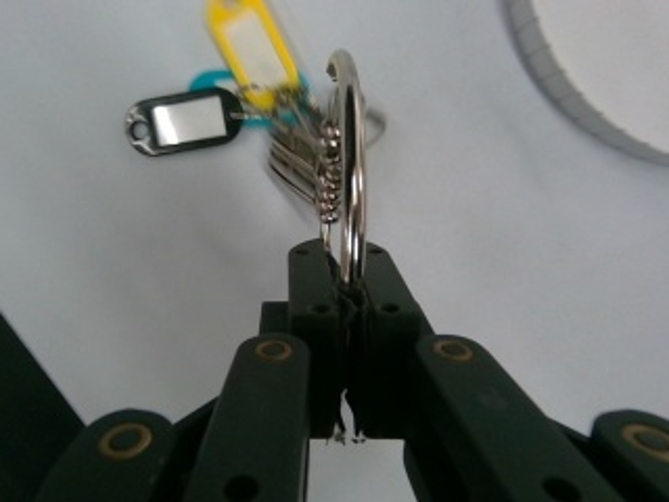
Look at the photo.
Based on this photo, what's the distance between the yellow tag at (247,49) and the black tag at (176,120)? Use a full sentence. -> The distance separating the yellow tag at (247,49) and the black tag at (176,120) is roughly 3.8 centimeters.
Tell me whether the black tag at (176,120) is closer to the camera than pixel (350,473). -> Yes.
closest to cam between the yellow tag at (247,49) and pixel (394,431)? Use a full sentence. -> Between the yellow tag at (247,49) and pixel (394,431), the lens is nearest to pixel (394,431).
How much extra depth does pixel (47,275) have over pixel (494,379)? Use a full sentence. -> Measured from the camera, pixel (47,275) sits behind pixel (494,379) by 11.6 centimeters.
distance from camera to pixel (605,279)? Use a full sentence. -> The distance from the camera to pixel (605,279) is 19.3 centimeters.
I'd like the distance from the camera to pixel (157,298). Use a full sentence. -> Pixel (157,298) lies at roughly 18.7 centimeters from the camera.
How far back from the lens is pixel (486,289)? Use a full sentence. -> The picture puts pixel (486,289) at a depth of 19.2 centimeters.
